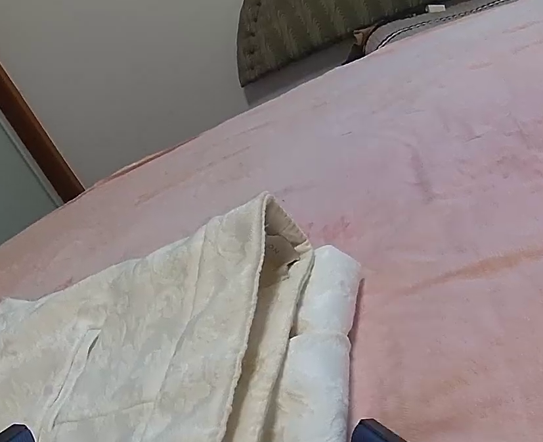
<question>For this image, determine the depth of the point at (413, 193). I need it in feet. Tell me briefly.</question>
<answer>Roughly 0.8 feet.</answer>
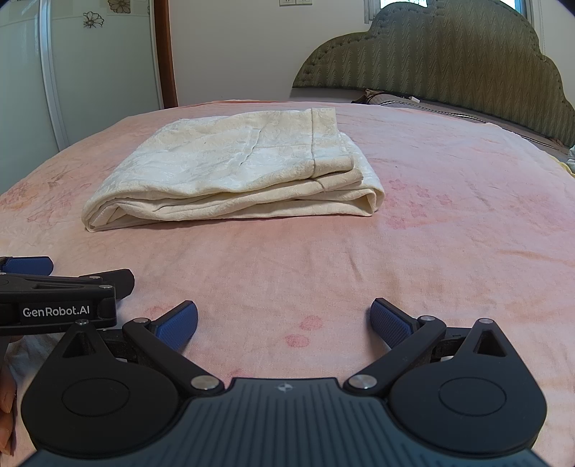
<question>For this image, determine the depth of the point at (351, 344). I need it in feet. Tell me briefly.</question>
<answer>Roughly 0.4 feet.</answer>
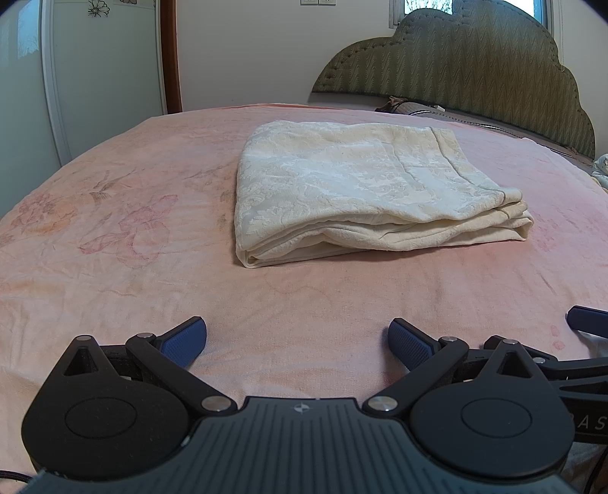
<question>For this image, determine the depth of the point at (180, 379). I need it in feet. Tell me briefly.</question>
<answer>Roughly 0.2 feet.</answer>
